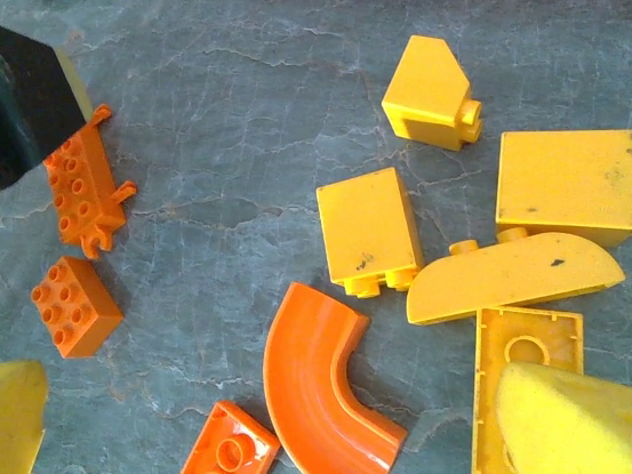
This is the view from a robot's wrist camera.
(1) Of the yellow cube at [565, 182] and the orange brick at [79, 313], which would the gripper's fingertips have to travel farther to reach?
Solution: the orange brick
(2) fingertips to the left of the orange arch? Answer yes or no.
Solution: yes
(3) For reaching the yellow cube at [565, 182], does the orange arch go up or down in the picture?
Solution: up
